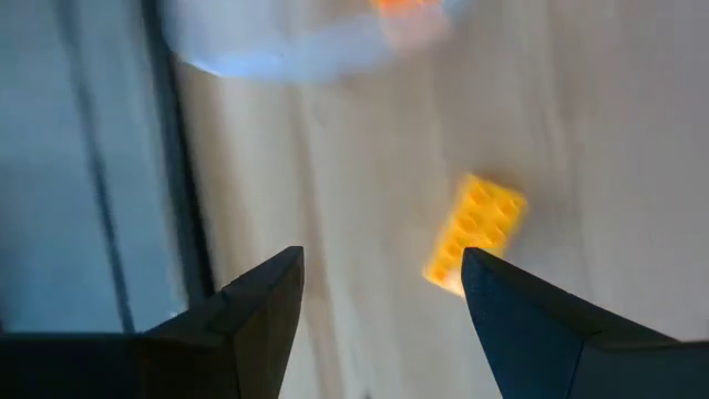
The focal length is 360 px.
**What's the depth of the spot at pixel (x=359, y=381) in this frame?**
The spot at pixel (x=359, y=381) is at a depth of 25.3 centimeters.

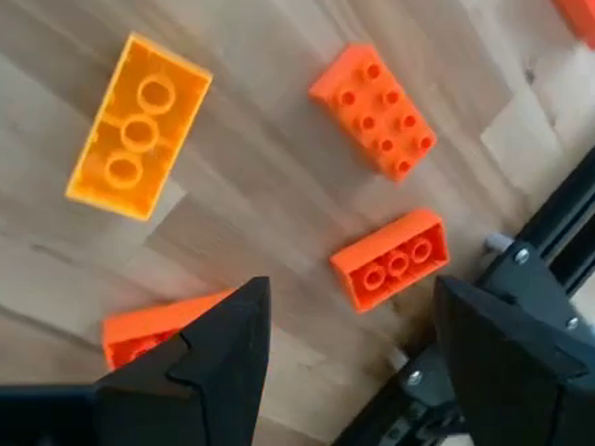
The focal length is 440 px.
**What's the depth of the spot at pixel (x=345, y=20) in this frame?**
The spot at pixel (x=345, y=20) is at a depth of 20.3 centimeters.

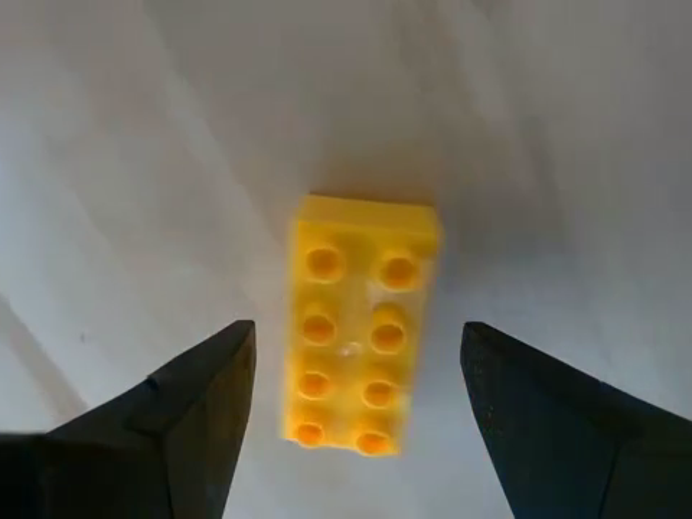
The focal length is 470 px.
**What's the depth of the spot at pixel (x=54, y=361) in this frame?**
The spot at pixel (x=54, y=361) is at a depth of 15.1 centimeters.

